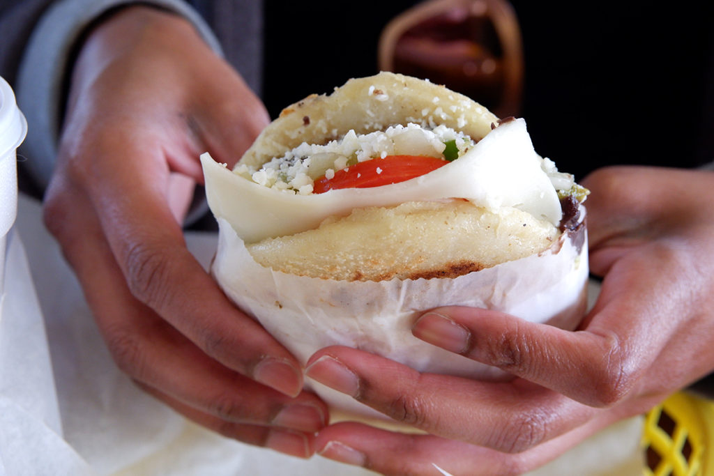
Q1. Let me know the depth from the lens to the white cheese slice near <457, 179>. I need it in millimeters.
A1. 281 millimeters

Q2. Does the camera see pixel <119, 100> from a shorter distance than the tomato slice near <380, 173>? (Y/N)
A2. N

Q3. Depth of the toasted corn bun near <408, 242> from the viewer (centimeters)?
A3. 28.2 centimeters

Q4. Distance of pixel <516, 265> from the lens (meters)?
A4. 0.294 meters

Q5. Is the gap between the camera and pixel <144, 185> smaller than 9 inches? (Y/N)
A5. N

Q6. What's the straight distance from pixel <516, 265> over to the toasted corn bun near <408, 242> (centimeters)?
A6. 3.6 centimeters

